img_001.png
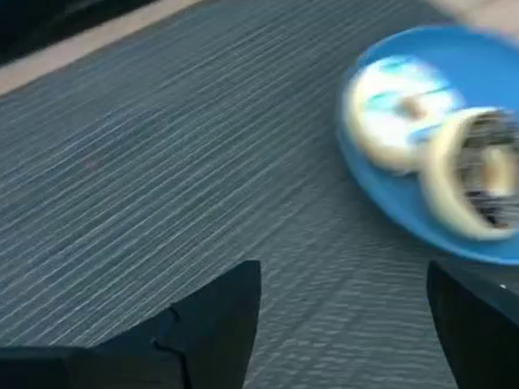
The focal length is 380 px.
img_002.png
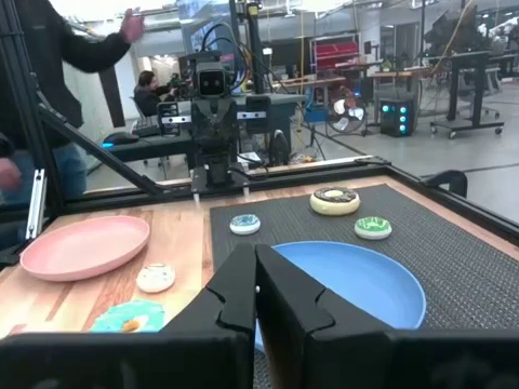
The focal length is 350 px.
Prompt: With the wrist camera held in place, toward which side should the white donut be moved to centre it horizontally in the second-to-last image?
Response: Left.

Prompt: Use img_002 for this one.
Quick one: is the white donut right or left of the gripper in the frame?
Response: Left.

